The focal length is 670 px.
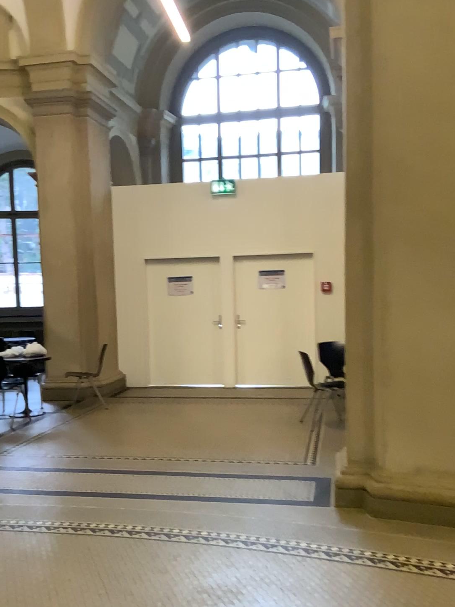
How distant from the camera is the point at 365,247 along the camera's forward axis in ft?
14.9

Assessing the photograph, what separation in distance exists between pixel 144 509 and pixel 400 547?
1.69 m

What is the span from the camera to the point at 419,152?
4235 millimetres

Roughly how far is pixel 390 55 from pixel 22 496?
3.87m

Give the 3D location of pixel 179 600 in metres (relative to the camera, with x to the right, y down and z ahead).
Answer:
(-0.23, 1.43, 3.17)

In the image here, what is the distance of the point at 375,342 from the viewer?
4.56 m

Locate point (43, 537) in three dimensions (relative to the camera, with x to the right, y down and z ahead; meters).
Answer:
(-1.13, 1.44, 4.04)

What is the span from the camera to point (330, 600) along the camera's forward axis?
3.16 m

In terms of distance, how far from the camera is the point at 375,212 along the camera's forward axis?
4472mm

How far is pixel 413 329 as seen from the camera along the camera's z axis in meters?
4.27

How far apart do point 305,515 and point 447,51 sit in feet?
9.88

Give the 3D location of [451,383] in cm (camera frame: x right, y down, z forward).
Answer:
(138, 50, 419)

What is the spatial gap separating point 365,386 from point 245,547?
1.42 m

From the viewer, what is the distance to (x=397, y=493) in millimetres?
4287

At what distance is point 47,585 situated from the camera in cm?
338

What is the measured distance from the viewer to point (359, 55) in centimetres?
442
